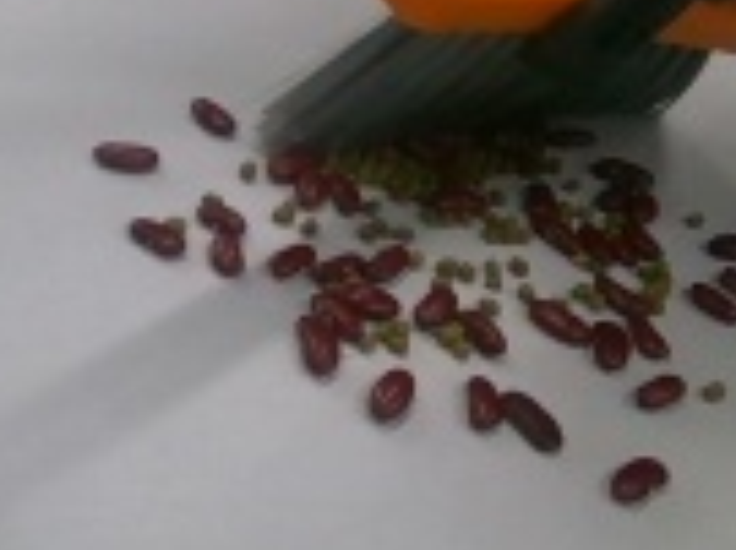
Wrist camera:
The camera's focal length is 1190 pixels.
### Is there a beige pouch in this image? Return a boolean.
False

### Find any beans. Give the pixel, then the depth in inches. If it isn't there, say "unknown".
(455, 285), 11.9 inches

